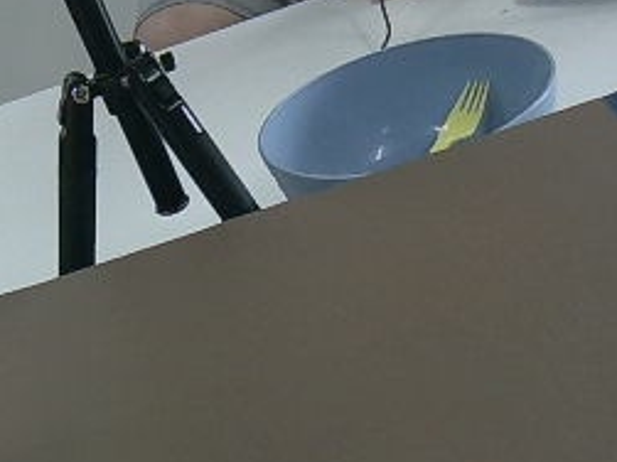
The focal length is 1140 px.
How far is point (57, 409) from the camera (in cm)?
55.1
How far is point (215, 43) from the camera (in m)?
1.227
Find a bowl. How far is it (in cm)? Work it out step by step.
Location: (369, 116)
Edges: (262, 150), (549, 54)
Size in the image = √((549 − 262)² + (150 − 54)²) = 303 px
Actual size ≈ 19.3 cm
Depth = focal length × actual size ÷ size in the image = 1140 × 19.3 ÷ 303 = 72.6 cm
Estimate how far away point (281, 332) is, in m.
0.547
